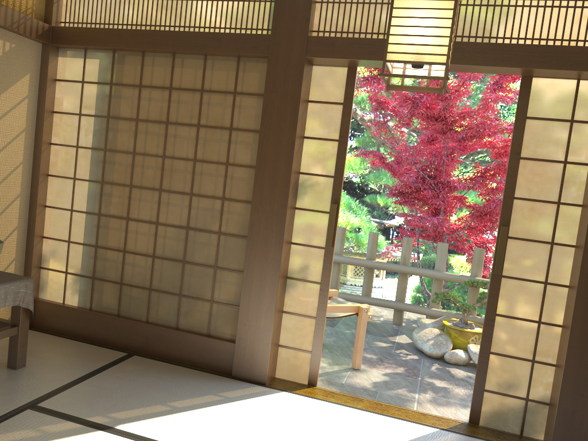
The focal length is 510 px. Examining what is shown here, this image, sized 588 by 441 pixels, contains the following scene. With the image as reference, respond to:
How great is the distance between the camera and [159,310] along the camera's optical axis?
382cm

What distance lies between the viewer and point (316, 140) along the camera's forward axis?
3540 millimetres

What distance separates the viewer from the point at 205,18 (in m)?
3.62

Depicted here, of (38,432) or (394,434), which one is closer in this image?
(38,432)

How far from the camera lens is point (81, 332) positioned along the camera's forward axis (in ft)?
13.0

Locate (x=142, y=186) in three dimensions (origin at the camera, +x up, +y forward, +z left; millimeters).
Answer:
(252, 3819, 1135)

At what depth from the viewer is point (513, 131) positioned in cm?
317

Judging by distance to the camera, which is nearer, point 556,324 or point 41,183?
point 556,324

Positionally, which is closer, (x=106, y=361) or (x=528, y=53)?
(x=528, y=53)

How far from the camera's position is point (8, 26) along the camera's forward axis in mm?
3524

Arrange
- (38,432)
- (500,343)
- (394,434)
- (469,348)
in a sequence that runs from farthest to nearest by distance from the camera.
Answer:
1. (469,348)
2. (500,343)
3. (394,434)
4. (38,432)

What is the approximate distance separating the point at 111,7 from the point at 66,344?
2.55 meters

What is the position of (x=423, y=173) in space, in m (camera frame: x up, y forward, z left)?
(0.58, 6.22, -1.58)

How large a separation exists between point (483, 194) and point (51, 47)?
5.15m

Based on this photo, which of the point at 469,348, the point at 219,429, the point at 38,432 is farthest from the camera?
the point at 469,348

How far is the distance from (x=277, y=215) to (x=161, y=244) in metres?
0.97

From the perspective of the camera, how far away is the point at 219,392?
10.8 ft

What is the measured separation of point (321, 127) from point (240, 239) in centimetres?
96

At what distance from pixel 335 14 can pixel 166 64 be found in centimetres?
128

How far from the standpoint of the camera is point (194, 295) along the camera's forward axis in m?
3.73

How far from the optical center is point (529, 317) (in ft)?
10.5

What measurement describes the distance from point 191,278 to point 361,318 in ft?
4.84

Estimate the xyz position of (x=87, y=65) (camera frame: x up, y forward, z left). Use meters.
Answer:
(1.19, 3.92, 1.59)
